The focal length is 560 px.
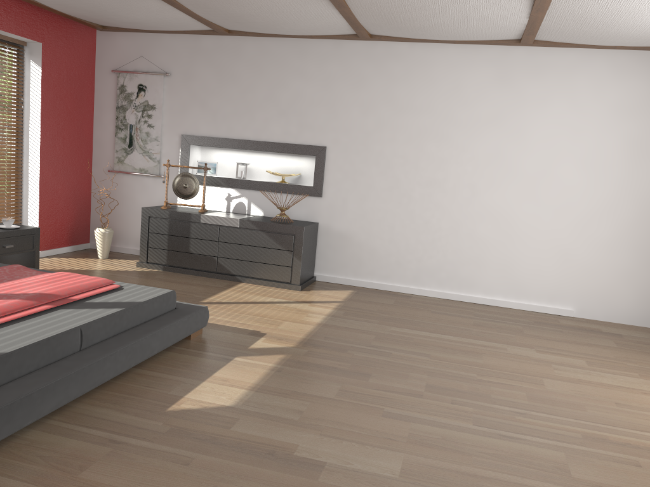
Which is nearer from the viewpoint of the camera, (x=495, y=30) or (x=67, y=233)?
(x=495, y=30)

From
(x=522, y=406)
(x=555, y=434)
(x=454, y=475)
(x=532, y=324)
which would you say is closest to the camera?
(x=454, y=475)

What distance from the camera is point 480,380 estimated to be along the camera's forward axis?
337cm

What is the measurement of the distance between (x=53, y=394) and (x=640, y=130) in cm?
493

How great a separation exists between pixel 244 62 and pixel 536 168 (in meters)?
3.06

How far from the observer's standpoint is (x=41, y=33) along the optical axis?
5.39 metres

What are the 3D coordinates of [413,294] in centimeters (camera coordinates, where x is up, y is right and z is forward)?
(-51, 88, 556)

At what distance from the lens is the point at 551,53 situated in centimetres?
502

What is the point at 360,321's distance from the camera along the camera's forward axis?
443 cm

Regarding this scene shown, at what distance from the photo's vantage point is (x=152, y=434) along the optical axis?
2386 mm

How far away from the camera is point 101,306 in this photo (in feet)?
10.2

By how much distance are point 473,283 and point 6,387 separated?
13.7 feet

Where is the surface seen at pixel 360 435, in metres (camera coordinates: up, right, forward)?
(-0.87, 0.16, 2.54)

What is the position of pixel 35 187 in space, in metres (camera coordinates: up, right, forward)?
(0.56, -2.89, 5.62)

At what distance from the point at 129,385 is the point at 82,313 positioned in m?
0.46

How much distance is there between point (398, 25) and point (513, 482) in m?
3.49

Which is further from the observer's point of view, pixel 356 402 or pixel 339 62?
pixel 339 62

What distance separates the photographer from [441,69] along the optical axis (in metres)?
5.28

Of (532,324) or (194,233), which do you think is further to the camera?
(194,233)

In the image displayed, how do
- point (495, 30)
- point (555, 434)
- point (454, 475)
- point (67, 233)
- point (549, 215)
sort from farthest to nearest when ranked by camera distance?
1. point (67, 233)
2. point (549, 215)
3. point (495, 30)
4. point (555, 434)
5. point (454, 475)

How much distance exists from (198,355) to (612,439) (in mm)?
2261

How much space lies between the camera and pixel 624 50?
488 cm

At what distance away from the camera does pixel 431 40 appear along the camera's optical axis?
4984 mm
